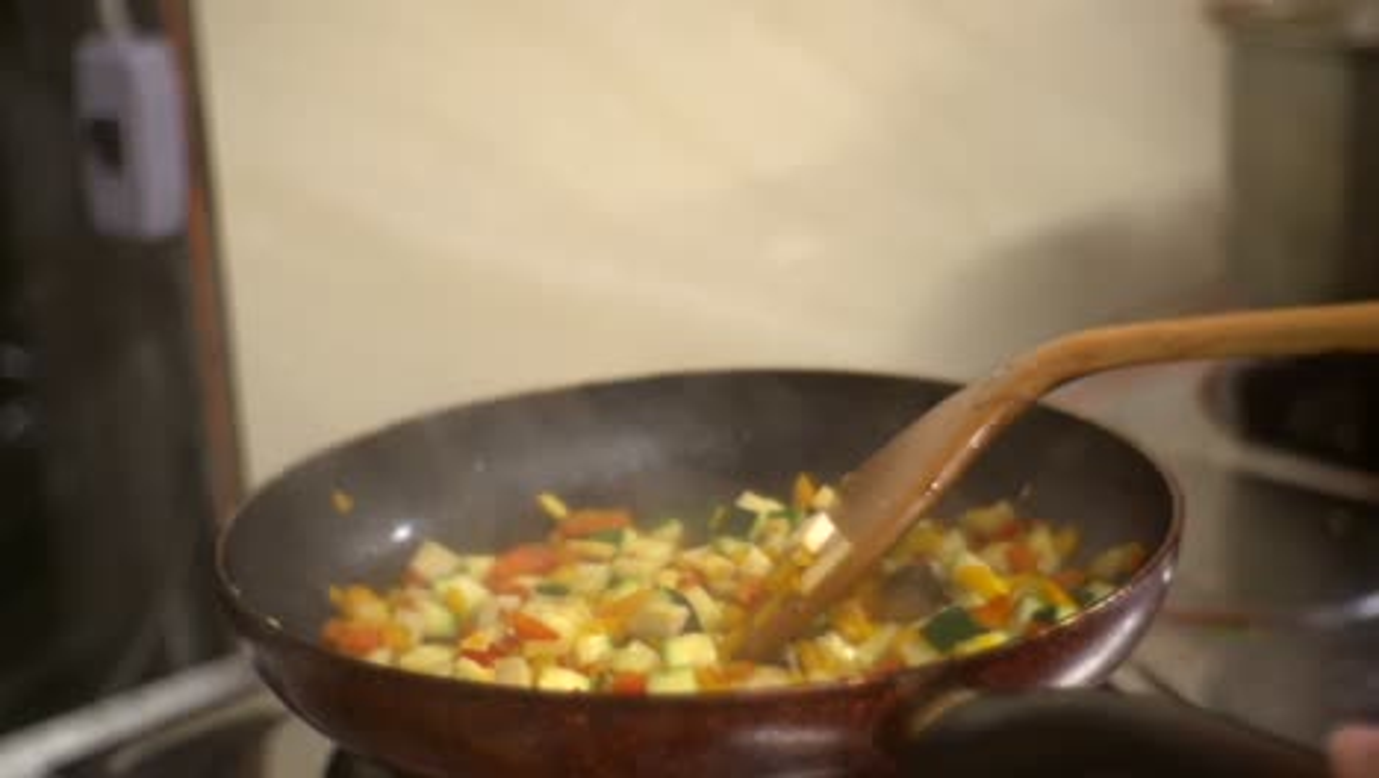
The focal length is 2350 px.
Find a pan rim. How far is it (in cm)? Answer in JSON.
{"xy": [711, 694], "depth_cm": 64.7}
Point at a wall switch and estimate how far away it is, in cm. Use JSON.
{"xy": [131, 137], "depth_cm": 88.8}
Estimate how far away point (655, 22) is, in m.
0.974
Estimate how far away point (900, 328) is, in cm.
110.9
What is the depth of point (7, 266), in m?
0.937
